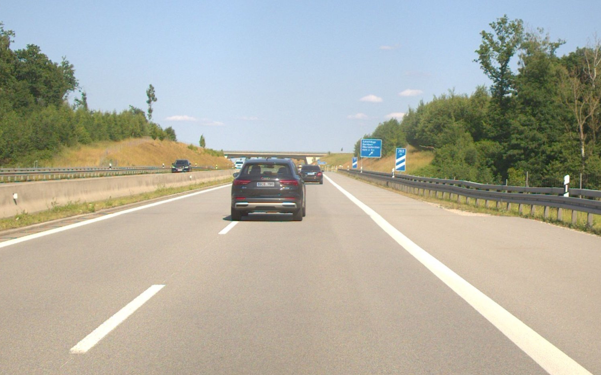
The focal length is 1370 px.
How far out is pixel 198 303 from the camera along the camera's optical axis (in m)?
14.9

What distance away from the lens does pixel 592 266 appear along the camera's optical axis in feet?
66.7

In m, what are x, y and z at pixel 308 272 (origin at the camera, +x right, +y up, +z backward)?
(0.11, -1.18, -19.05)

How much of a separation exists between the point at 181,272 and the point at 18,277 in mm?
2363

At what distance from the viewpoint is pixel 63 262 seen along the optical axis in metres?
20.3

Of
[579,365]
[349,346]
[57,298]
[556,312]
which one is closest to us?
[579,365]

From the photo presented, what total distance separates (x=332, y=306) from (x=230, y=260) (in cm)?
659

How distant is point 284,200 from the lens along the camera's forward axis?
32.2 metres

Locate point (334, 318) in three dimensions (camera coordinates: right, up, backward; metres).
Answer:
(0.34, -1.28, -13.54)

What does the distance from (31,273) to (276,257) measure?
15.9ft

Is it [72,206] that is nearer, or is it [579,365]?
[579,365]

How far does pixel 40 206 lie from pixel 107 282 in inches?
735

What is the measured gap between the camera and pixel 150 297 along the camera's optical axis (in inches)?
599

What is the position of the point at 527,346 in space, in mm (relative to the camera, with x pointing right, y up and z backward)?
(1902, -1326, -11500)

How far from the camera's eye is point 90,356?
10.7 meters

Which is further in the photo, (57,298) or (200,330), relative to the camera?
(57,298)

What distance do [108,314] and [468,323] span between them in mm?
3546

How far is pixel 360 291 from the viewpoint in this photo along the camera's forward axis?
16.5 m

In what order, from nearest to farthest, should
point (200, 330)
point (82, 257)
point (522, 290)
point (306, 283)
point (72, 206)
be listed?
point (200, 330)
point (522, 290)
point (306, 283)
point (82, 257)
point (72, 206)

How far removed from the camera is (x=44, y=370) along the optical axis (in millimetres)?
9960

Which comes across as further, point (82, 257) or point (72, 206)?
point (72, 206)

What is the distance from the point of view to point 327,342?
11716 mm

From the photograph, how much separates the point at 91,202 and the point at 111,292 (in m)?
26.5
